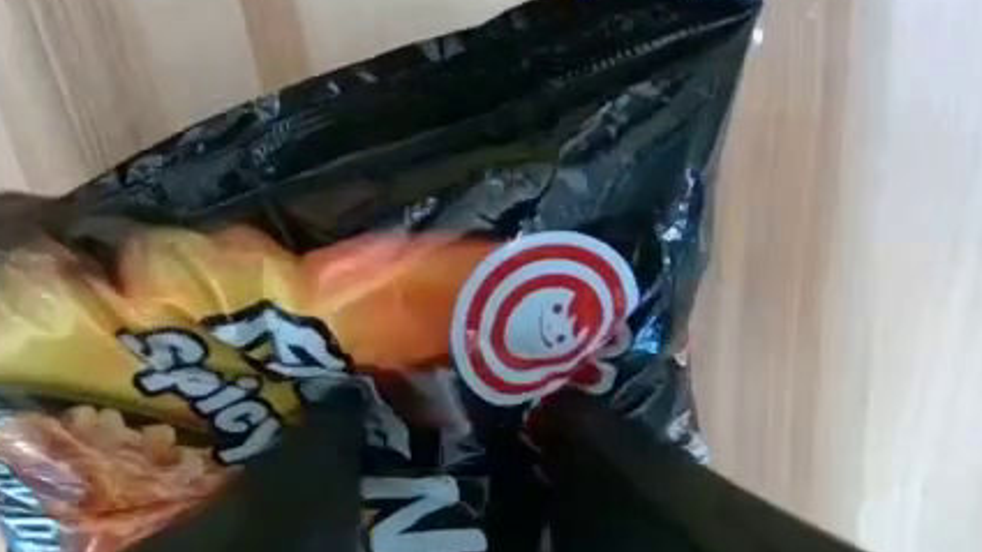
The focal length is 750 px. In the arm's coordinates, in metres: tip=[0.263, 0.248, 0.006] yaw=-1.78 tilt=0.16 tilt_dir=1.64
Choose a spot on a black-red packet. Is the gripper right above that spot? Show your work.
Black-red packet: at (398, 312)
Going straight down, the gripper lands at: (456, 420)
Offset right in the image ≈ -0.006 m
Offset up in the image ≈ 0.025 m
Image right, in the arm's axes = (cos(yaw), sin(yaw)) = (cos(-1.78), sin(-1.78)) = (-0.208, -0.978)
Image up, in the arm's axes = (-sin(yaw), cos(yaw)) = (0.978, -0.208)
Move = offset right × image right + offset up × image up = -0.006 × (-0.208, -0.978) + 0.025 × (0.978, -0.208) = (0.026, 0.001) m
New position = tip + move = (0.263, 0.248) + (0.026, 0.001) = (0.289, 0.249) m
Distance to move = √(0.026² + 0.001²) = 0.026 m
Lined up (within 0.02 m)? 0.026 ≥ 0.02, so no
